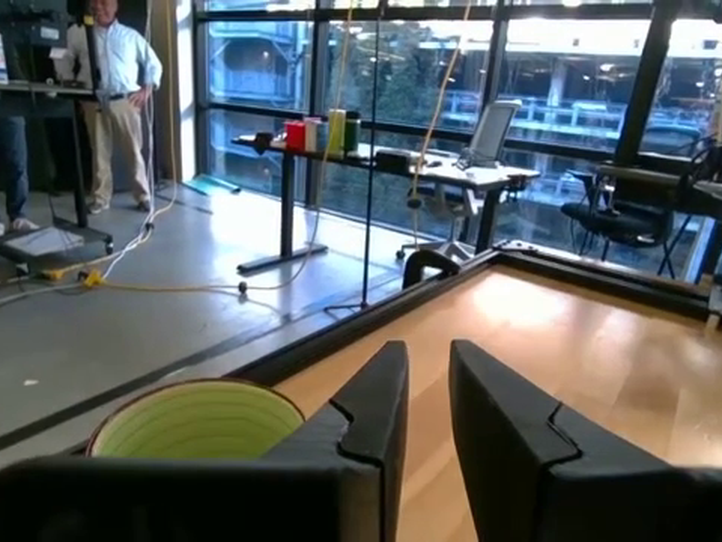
Of pixel column 558, row 316 and pixel column 467, row 169, the camera is farther from pixel column 467, row 169.
A string stretched from pixel column 149, row 353 to pixel column 328, row 369 would measure 149.7 cm.
The camera sees pixel column 465, row 443 at a depth of 8.9 cm.
Looking through the camera, pixel column 149, row 353 is about 174.3 cm away.
The scene depth at pixel column 328, row 369 is 44.9 cm.
